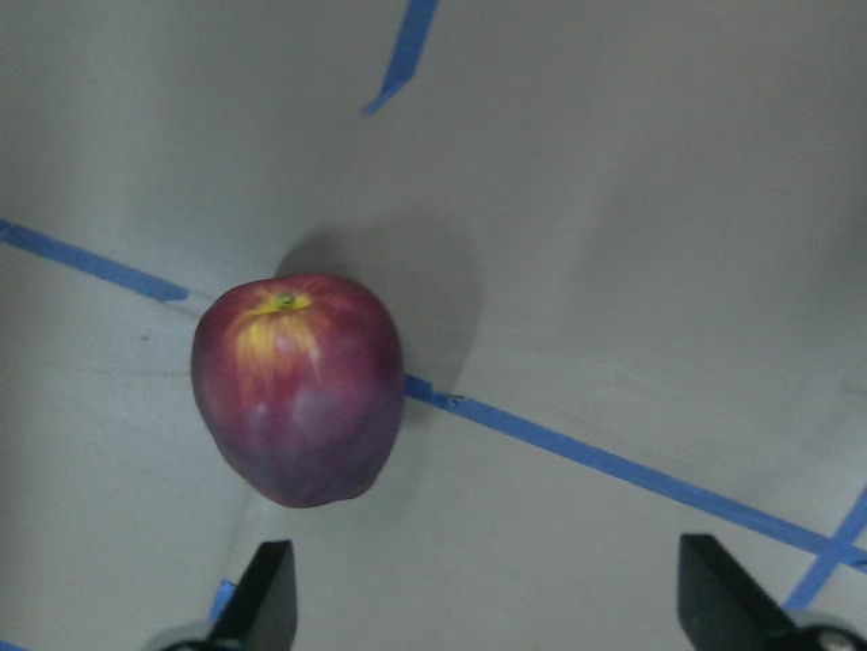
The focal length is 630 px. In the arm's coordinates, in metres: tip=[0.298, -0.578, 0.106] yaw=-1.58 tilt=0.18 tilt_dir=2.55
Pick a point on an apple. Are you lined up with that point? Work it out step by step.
Apple: pixel (295, 365)
Where the gripper would land: (489, 392)
Gap right in the picture ≈ -0.063 m
Gap up in the picture ≈ 0.031 m
Picture right, in the arm's axes = (cos(yaw), sin(yaw)) = (cos(-1.58), sin(-1.58)) = (-0.009, -1.000)
Picture up, in the arm's axes = (-sin(yaw), cos(yaw)) = (1.000, -0.009)
Move = gap right × picture right + gap up × picture up = -0.063 × (-0.009, -1.000) + 0.031 × (1.000, -0.009) = (0.032, 0.063) m
New position = tip + move = (0.298, -0.578) + (0.032, 0.063) = (0.330, -0.515) m
Distance to move = √(0.032² + 0.063²) = 0.071 m
Lined up (within 0.02 m)? 0.071 ≥ 0.02, so no
